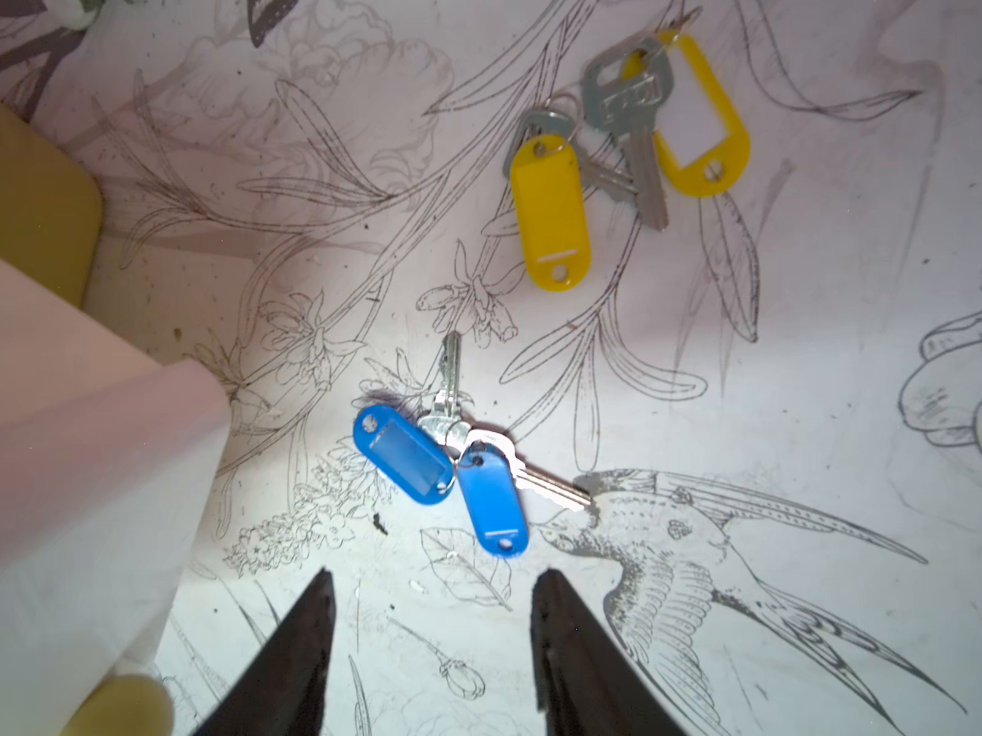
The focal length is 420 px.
Query: my fingertips and the blue-tagged keys at 434,468, less than 4 cm apart? Answer yes or no.
Result: no
Query: Check the distance from my fingertips to the yellow-tagged keys at 550,203. Give it in centimeters. No need to be exact.
Result: It measures 12 cm.
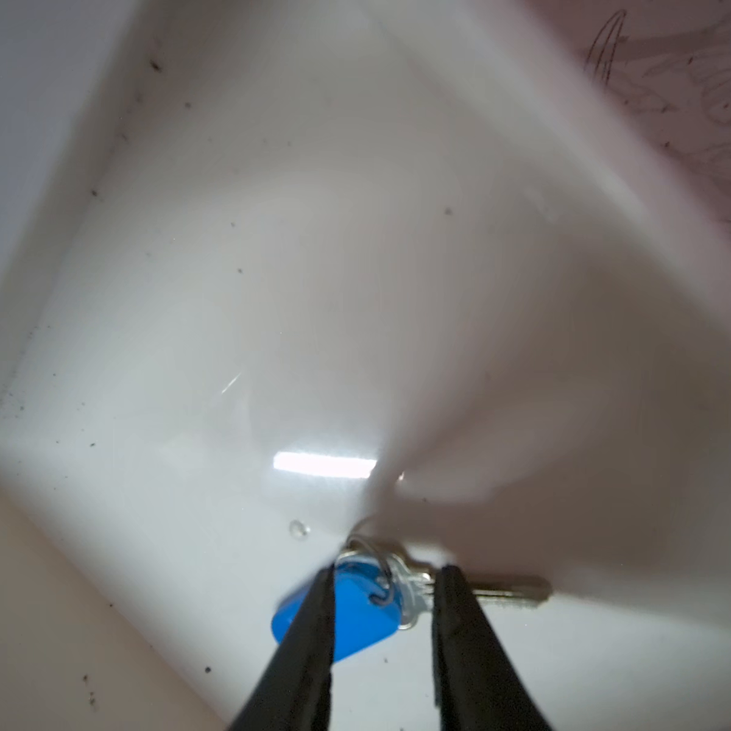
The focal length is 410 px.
Query: my fingertips and the blue tag at 357,610, less than 0.9 cm apart? Answer yes or no.
Result: no
Query: Check the distance from my fingertips to the metal blade at 509,591. Give it in centimeters. No need to be exact.
Result: It measures 3 cm.
